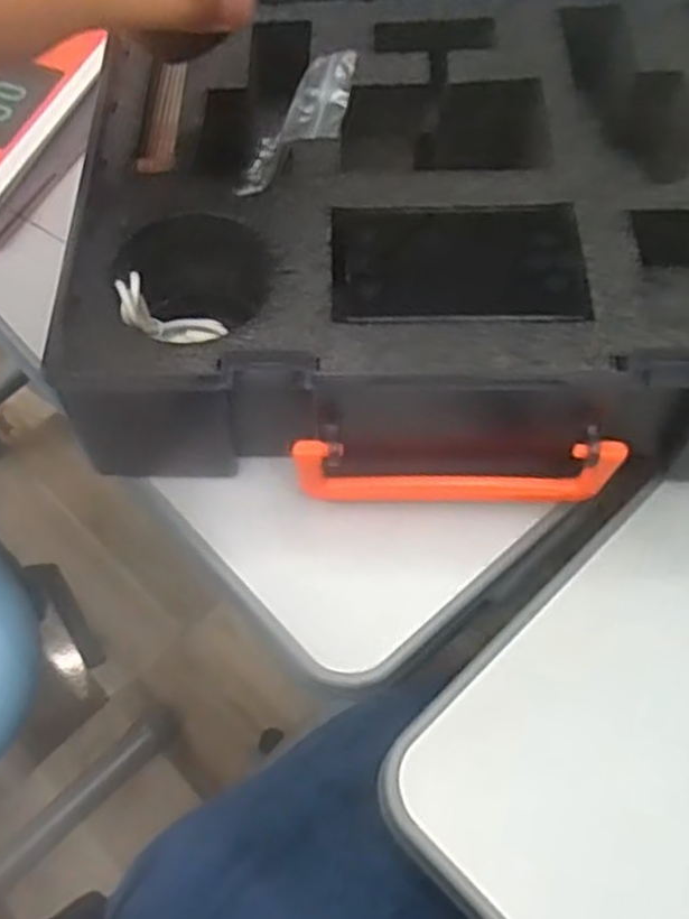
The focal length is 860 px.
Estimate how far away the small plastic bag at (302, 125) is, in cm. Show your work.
Edge pixels: (351, 49), (255, 195)
Actual size ≈ 7.5 cm
Size in pixels = √((351 − 255)² + (195 − 49)²) = 175 px
Distance = focal length × actual size / size in pixels = 860 × 7.5 / 175 = 36.9 cm
